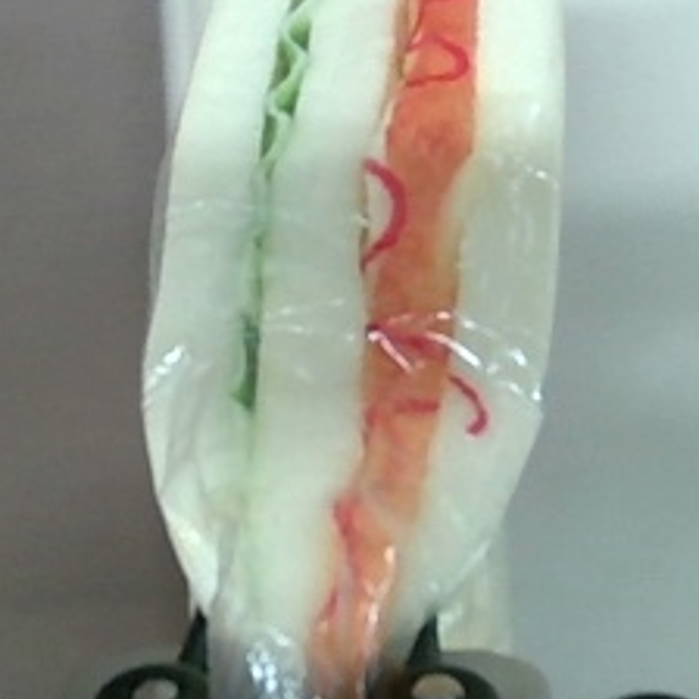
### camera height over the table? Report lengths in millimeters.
306

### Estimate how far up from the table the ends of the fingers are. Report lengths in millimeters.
152

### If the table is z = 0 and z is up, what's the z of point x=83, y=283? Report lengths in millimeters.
0

